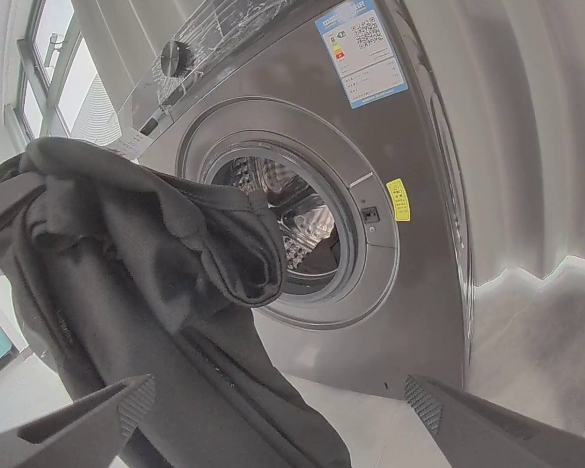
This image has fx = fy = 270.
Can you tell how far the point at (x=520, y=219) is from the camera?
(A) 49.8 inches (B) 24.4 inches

B

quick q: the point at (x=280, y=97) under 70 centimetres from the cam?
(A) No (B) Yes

B

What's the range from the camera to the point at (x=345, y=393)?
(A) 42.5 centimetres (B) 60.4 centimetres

B

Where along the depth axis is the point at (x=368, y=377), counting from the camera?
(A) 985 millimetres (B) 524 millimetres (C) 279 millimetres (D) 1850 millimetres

B

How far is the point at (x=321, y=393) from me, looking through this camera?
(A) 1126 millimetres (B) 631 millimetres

B

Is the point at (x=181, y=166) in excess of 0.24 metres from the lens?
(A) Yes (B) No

A

